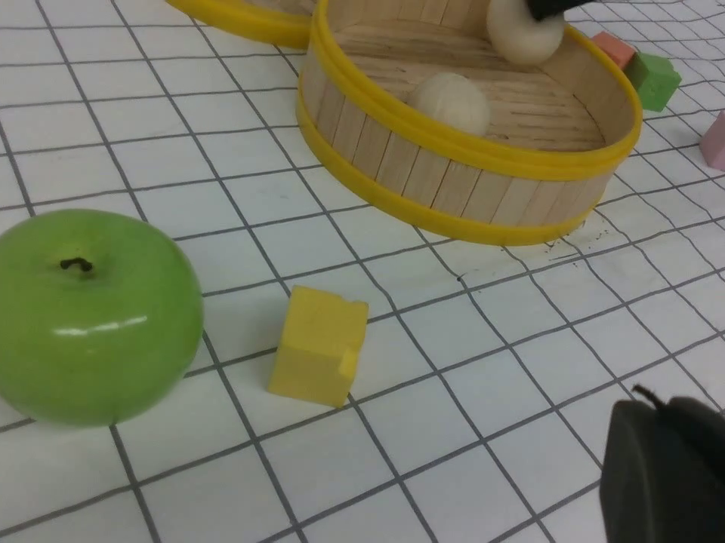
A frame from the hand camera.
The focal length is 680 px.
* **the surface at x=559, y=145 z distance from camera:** 45.1 cm
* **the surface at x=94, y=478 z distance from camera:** 25.7 cm
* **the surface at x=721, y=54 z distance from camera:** 74.8 cm
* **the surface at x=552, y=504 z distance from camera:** 29.9 cm
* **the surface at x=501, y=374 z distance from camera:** 34.4 cm
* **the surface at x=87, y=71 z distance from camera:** 42.4 cm
